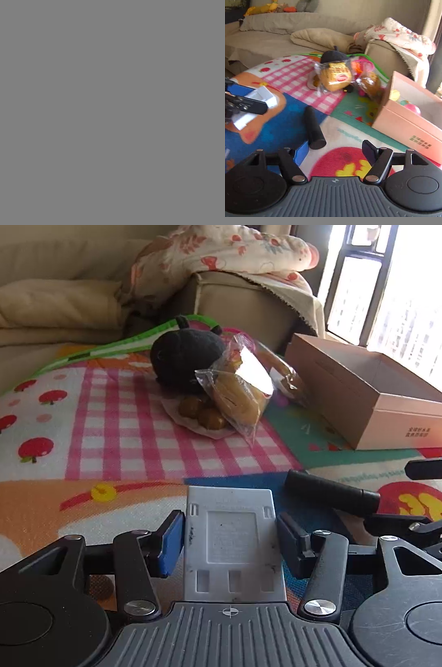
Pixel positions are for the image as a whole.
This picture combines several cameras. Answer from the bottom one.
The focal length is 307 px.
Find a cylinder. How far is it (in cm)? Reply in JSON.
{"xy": [331, 494], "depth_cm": 21.6}
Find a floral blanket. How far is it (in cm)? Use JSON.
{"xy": [223, 252], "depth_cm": 50.8}
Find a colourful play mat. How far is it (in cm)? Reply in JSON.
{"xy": [130, 436], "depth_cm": 24.8}
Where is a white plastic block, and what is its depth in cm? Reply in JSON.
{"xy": [235, 542], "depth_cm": 13.2}
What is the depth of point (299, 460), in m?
0.274
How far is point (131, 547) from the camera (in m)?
0.090
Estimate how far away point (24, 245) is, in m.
0.702
